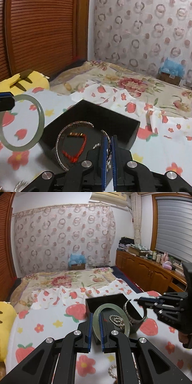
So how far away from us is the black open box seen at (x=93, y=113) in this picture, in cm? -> 25.7 cm
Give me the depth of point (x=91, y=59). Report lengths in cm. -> 239.0 cm
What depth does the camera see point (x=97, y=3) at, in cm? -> 180.6 cm
